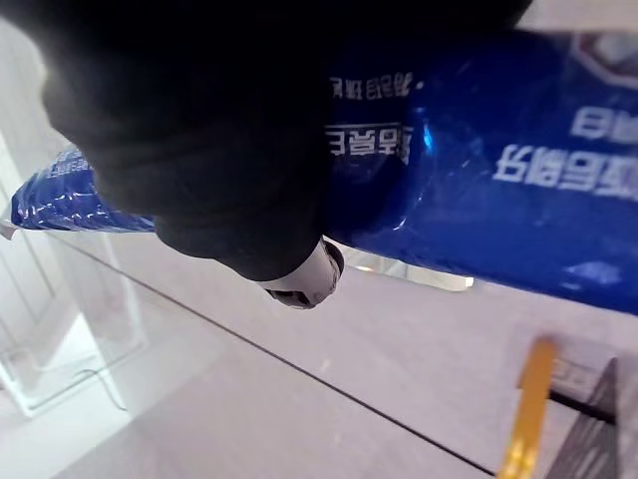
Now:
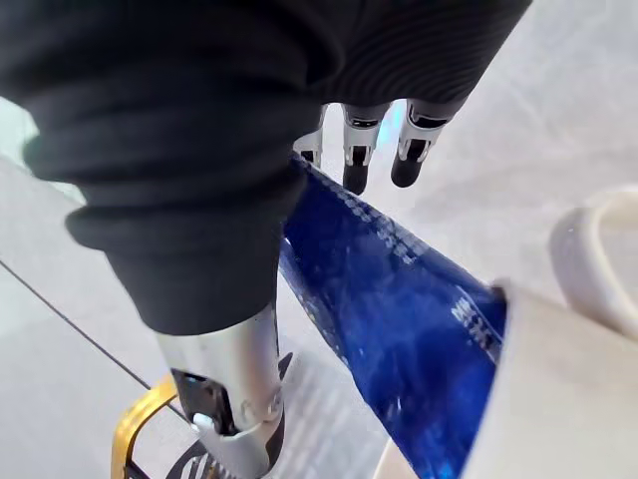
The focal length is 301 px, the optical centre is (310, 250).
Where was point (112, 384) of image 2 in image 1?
[310, 413]
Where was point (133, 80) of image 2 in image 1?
on the gripper
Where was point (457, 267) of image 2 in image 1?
moved
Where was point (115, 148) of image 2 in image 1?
on the gripper
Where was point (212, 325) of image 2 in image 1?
on the gripper
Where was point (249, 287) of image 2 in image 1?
on the gripper
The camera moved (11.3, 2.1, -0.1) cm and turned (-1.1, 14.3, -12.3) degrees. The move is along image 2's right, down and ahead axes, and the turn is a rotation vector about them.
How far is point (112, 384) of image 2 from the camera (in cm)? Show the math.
In image 1: (310, 413)
Lens distortion: small
Corrected for the turn = (310, 413) rotated by (1.1, -14.3, 12.3) degrees = (198, 401)
Parallax in x = 198 - 112 = 86 px
Pixels from centre = 198 - 310 = -112 px
Depth = (focal length · move right - pixels from centre · move ahead) / parallax = (301 · 11.3 - (-112) · (-0.1)) / 86 = (3401.3 - 11.2) / 86 = 3390.1 / 86 = 39.4 cm
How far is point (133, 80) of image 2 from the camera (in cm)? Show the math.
In image 1: it moves with the camera, so can't triangulate
Depth by eye ≈ 3.8 cm
